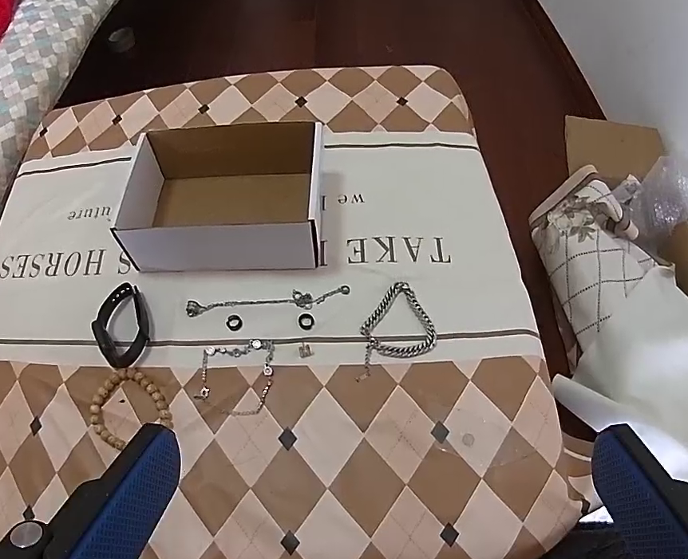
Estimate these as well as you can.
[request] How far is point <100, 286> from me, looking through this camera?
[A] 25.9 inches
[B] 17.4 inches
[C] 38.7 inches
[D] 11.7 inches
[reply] B
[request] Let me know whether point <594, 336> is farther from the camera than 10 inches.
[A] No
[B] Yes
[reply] B
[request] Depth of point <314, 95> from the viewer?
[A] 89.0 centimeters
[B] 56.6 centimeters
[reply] B
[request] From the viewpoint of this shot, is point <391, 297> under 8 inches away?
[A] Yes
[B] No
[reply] B
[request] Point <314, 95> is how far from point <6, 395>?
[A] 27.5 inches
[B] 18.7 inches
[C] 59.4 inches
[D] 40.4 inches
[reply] B
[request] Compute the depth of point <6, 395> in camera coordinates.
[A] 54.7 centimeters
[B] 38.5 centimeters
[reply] B
